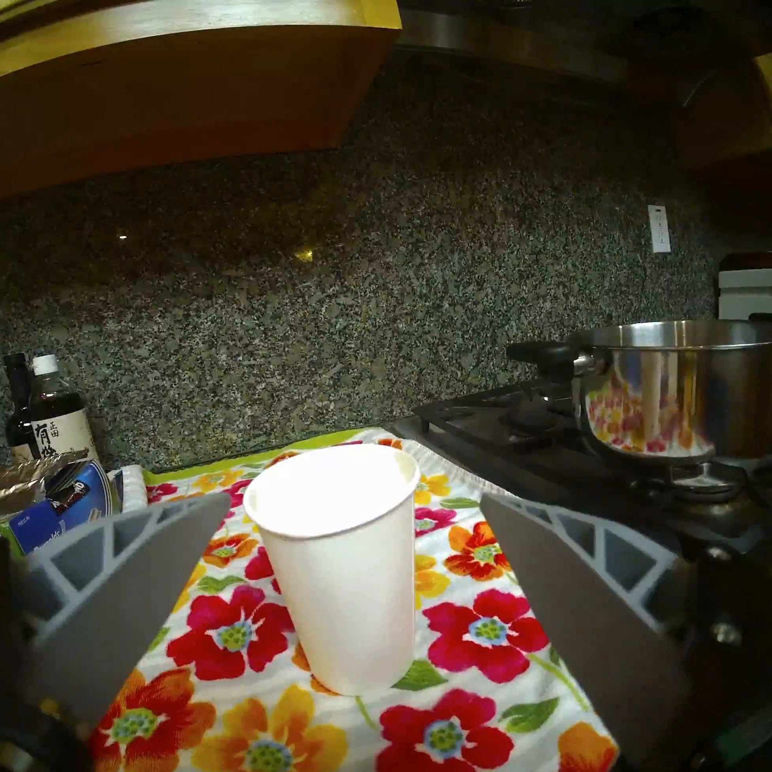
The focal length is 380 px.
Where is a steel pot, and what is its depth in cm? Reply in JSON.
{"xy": [690, 391], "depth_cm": 22.4}
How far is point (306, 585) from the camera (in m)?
0.155
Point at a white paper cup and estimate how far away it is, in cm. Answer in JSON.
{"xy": [331, 511], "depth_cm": 21.1}
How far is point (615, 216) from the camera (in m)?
0.746
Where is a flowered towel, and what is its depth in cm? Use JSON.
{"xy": [222, 702], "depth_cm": 17.7}
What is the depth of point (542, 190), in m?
0.688
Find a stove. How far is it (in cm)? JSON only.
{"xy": [514, 435], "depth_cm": 44.8}
